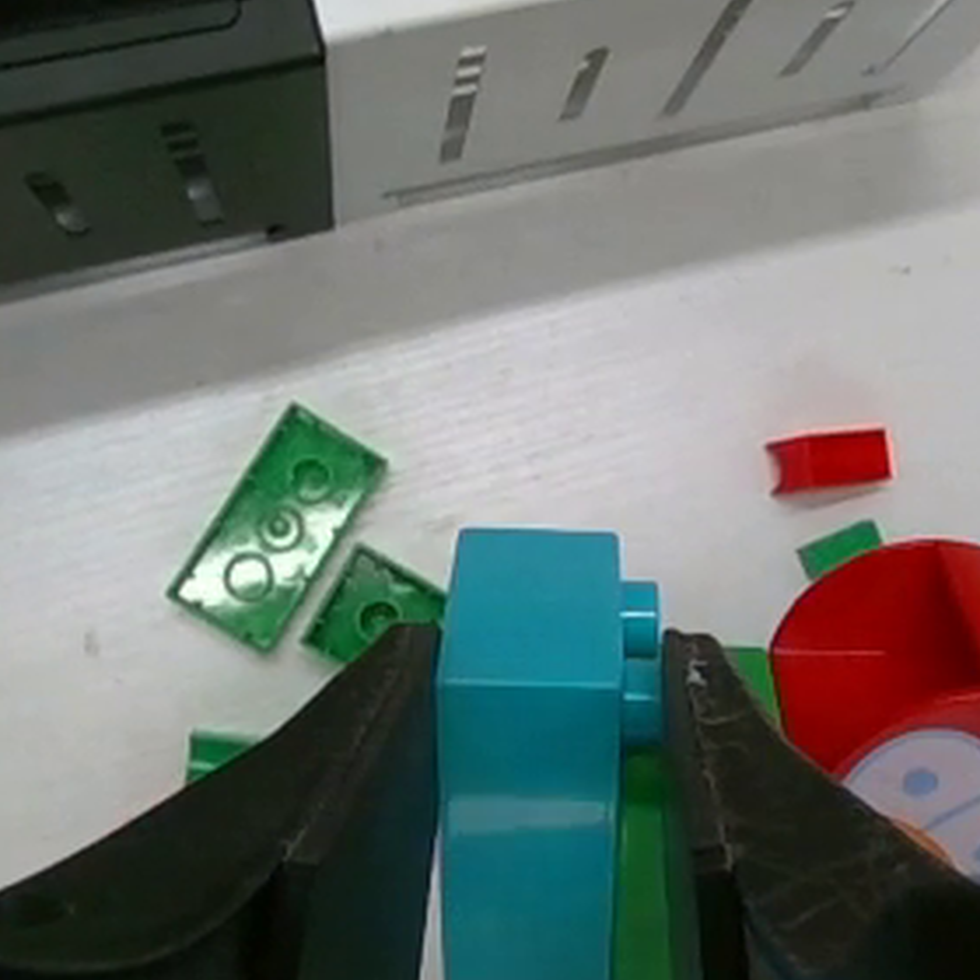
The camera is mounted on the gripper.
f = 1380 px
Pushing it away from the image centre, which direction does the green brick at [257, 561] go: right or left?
Left.
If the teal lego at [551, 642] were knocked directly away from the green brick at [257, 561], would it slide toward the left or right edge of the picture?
Right.
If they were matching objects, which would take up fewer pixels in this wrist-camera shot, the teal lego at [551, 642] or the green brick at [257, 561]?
The green brick.
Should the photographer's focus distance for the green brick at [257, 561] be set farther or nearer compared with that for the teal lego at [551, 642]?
Farther.
